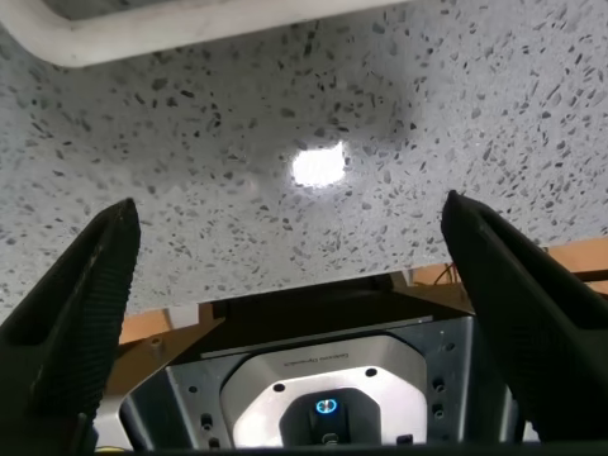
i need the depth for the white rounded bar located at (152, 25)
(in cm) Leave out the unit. 9.2
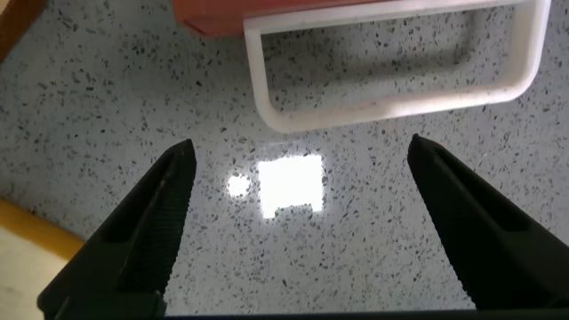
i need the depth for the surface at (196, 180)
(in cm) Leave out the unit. 19.3
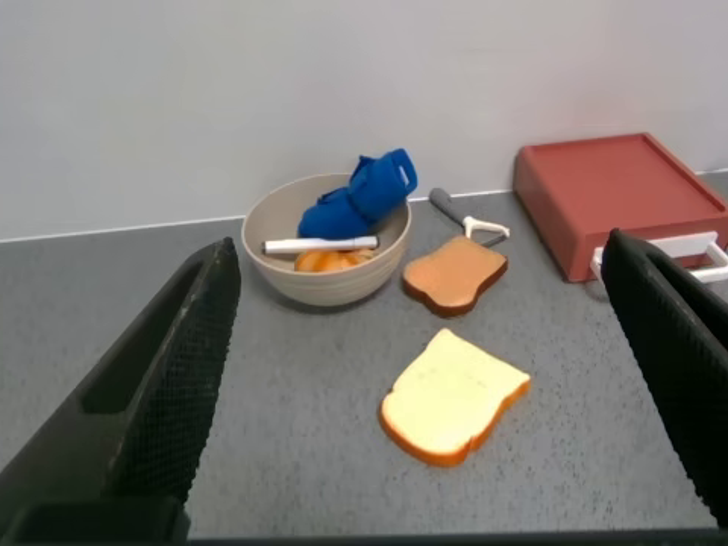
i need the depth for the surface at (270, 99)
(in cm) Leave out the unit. 50.4
